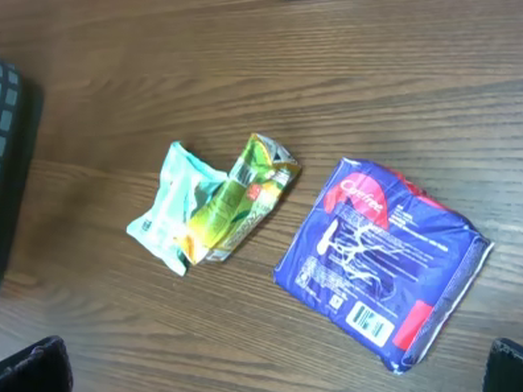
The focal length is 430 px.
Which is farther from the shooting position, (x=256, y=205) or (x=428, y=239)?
(x=256, y=205)

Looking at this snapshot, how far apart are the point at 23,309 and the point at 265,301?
375 mm

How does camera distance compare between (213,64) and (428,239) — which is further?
(213,64)

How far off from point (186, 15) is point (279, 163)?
0.267m

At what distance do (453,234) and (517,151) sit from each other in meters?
0.102

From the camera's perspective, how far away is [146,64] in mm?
555

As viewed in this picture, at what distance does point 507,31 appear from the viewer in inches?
13.92

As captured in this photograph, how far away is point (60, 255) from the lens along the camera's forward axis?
57.2 cm

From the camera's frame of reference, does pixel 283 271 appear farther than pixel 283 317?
No

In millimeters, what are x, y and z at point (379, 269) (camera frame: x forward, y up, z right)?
(314, -55, 88)

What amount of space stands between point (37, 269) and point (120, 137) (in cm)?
21.8

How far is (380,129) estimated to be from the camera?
0.392 meters

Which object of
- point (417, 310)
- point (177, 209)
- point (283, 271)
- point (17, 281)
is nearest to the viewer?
point (417, 310)

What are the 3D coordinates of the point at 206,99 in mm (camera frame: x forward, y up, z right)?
(497, 111, -63)

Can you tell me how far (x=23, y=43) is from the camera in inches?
27.61

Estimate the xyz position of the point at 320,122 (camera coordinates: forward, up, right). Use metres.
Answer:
(0.423, 0.073, 0.058)

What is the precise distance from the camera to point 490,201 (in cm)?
33.8

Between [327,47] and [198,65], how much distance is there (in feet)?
0.533

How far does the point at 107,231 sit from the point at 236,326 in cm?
21.8

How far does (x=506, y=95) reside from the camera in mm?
345

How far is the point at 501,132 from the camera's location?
13.49 inches

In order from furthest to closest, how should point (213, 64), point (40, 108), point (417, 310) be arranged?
point (40, 108)
point (213, 64)
point (417, 310)

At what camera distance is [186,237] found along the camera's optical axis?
0.406m
